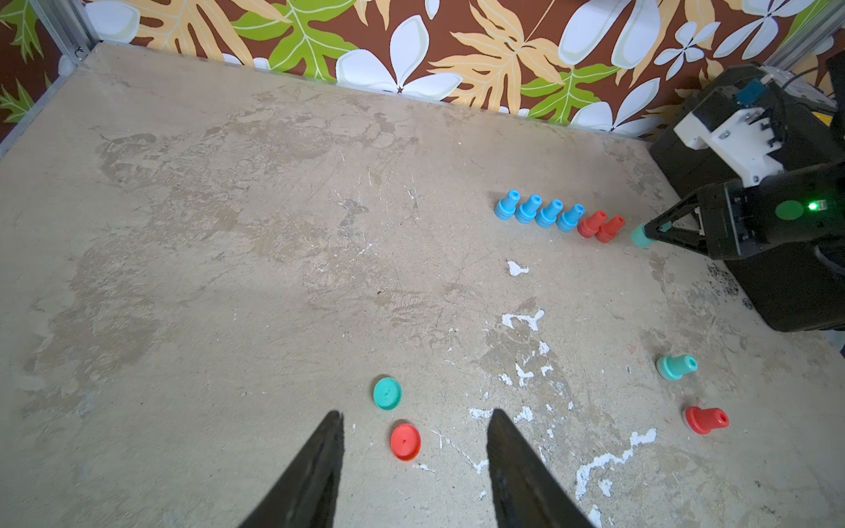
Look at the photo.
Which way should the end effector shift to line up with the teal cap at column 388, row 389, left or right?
left
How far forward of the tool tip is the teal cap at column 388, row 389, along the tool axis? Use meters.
0.133
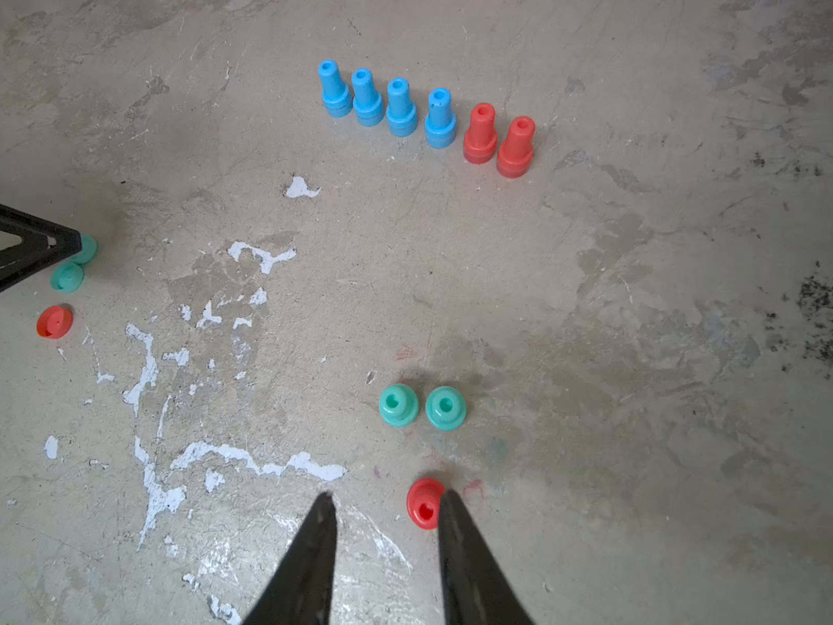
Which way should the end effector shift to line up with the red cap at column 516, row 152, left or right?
right
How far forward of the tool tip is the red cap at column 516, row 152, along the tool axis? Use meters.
0.221
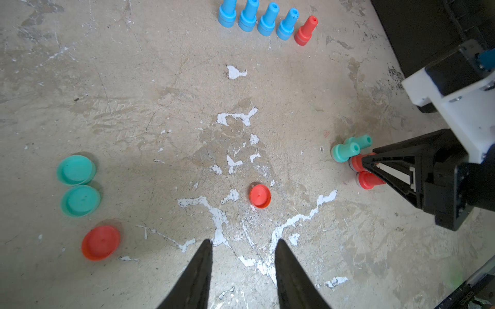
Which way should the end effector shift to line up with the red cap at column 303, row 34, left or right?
right
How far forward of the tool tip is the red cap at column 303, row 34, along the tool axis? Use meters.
0.289
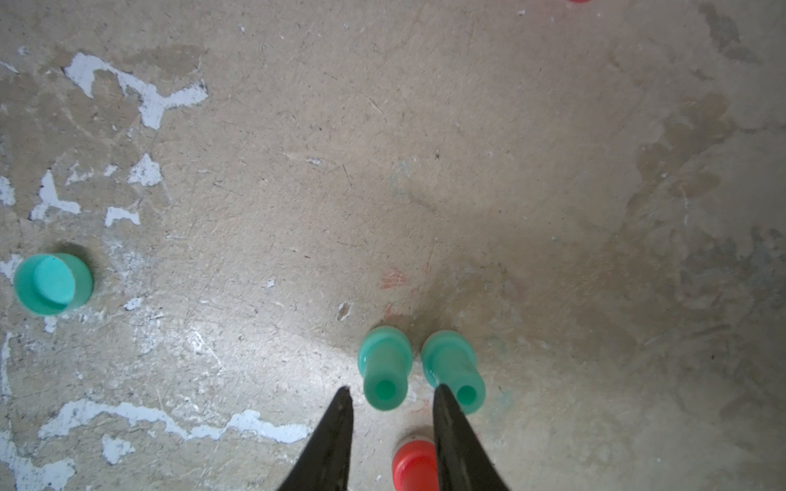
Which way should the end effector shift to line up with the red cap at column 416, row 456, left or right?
right
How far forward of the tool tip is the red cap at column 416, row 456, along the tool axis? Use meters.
0.014
